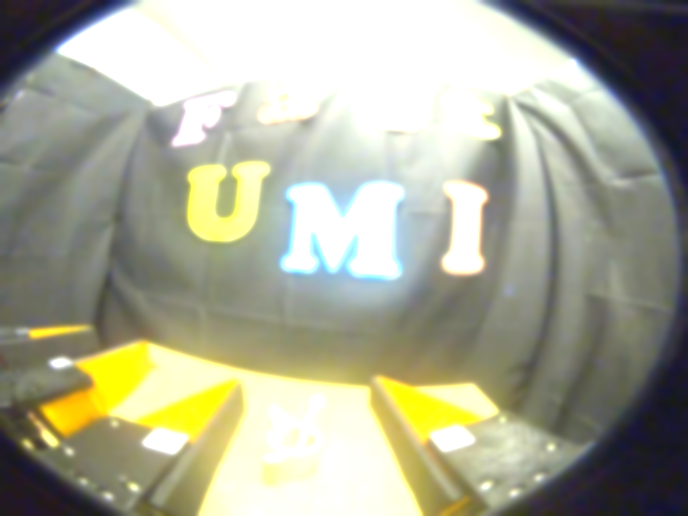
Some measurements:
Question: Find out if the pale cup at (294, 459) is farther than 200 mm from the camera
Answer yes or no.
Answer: Yes.

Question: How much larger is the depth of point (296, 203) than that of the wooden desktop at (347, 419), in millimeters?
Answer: 298 mm.

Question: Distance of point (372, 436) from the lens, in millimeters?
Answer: 403 mm.

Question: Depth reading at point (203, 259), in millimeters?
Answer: 770 mm.

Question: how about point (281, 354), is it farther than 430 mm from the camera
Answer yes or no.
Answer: Yes.

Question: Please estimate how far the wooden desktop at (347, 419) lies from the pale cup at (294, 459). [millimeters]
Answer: 239 mm.

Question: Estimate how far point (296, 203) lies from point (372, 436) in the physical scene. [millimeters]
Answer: 758 mm.

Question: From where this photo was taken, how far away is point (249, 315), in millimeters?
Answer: 756 mm.

